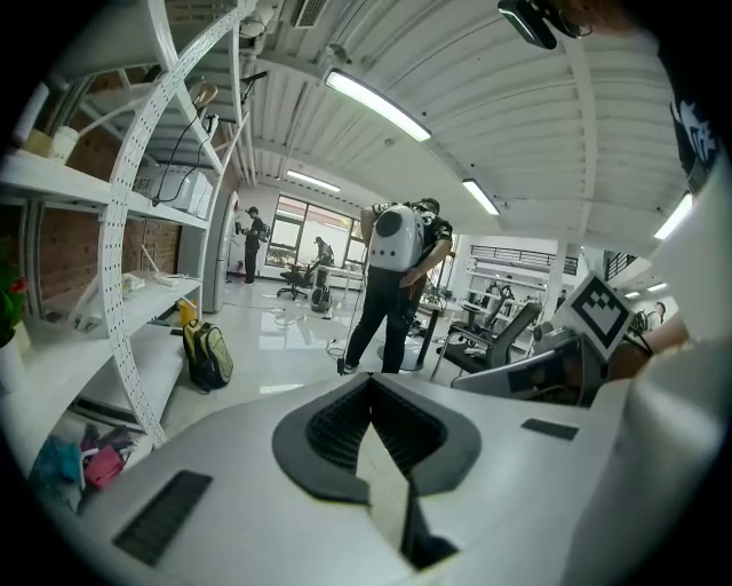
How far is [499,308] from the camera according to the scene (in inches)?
70.80

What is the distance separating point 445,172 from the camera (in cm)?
243.7

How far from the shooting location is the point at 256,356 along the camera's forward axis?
1298 mm

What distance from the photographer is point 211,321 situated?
5.071 feet

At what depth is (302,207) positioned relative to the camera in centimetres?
465.9

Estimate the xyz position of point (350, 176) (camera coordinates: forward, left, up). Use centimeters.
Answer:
(319.9, 33.8, 240.8)

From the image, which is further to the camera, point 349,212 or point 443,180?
point 349,212

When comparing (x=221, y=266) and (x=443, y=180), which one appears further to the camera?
(x=443, y=180)

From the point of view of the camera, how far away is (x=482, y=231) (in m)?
3.778

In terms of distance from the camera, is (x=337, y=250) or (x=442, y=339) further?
(x=337, y=250)

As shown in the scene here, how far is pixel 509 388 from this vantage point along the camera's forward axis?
4.25 inches

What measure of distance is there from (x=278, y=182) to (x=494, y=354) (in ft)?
18.606

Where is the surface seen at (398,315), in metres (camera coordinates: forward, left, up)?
(1.266, -0.237, -0.171)

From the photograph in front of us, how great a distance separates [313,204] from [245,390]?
4.993 m

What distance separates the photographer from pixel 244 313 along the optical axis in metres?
2.028

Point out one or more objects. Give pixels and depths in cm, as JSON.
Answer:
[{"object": "yellow-green backpack", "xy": [209, 354], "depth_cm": 79.4}, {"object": "white backpack", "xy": [396, 238], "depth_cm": 100.7}]

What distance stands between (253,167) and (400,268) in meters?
3.886

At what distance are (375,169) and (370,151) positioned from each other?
1.786 ft
